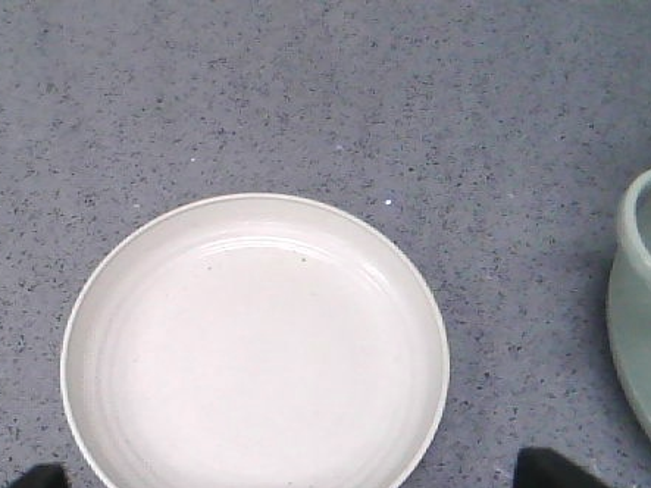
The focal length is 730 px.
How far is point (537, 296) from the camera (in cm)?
41.9
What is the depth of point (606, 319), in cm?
41.2
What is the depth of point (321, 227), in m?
0.412
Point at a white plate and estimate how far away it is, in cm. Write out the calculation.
Location: (256, 366)
Edge pixels: (62, 369), (448, 369)
Span in the image = 448 - 62 = 386 px
Physical span ≈ 19.0 cm
Depth = focal length * physical span / span in the image = 730 * 19.0 / 386 = 35.9 cm
